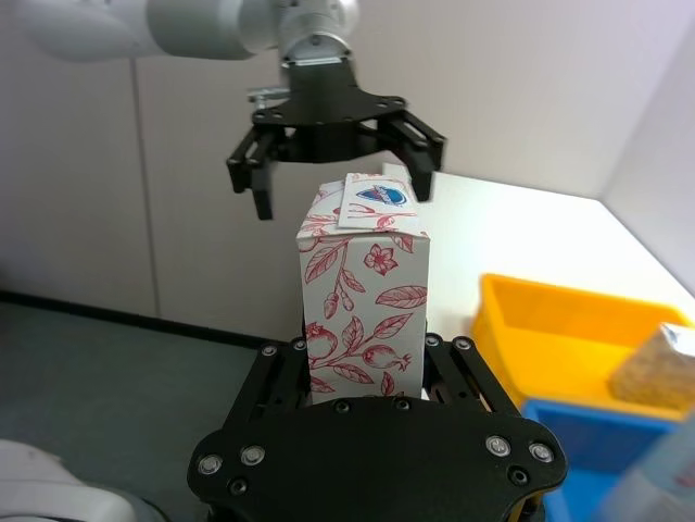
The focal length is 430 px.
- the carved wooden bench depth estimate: not in the image
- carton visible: yes
